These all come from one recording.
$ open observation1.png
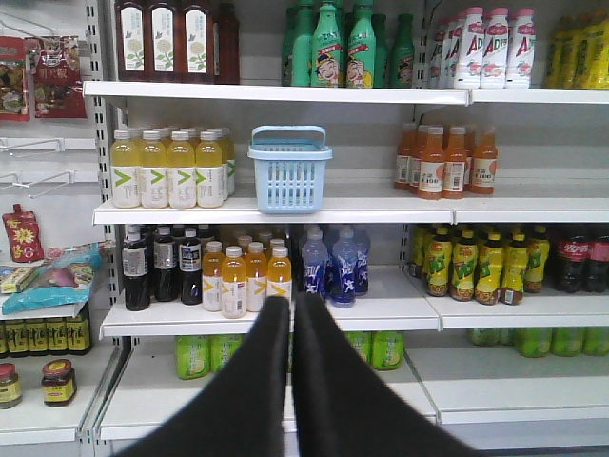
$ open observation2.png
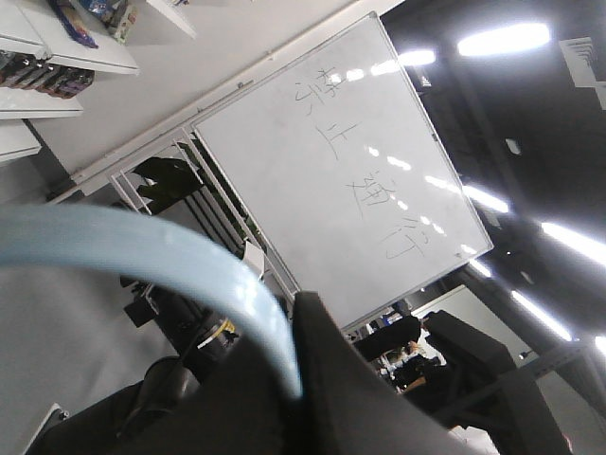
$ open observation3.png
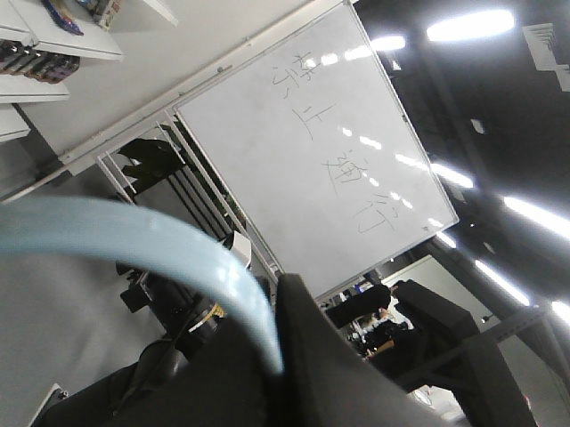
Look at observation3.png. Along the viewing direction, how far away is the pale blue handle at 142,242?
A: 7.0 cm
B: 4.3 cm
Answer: A: 7.0 cm
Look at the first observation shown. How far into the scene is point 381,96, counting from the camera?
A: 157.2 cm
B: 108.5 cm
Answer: B: 108.5 cm
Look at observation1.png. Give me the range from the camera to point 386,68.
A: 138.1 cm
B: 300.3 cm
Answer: A: 138.1 cm
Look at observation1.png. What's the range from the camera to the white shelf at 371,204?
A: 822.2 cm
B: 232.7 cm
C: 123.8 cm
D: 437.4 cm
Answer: C: 123.8 cm
